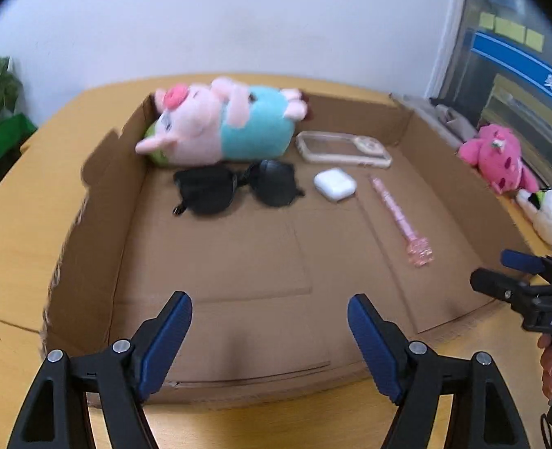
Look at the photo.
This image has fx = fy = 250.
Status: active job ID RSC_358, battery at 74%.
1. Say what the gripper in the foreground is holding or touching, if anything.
The gripper isn't holding anything between its fingers.
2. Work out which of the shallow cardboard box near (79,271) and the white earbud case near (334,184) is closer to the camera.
The shallow cardboard box
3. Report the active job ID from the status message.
RSC_358
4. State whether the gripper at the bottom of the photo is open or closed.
The gripper is open, with its two fingers spread apart.
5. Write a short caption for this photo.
Open gripper over a cardboard box of small items
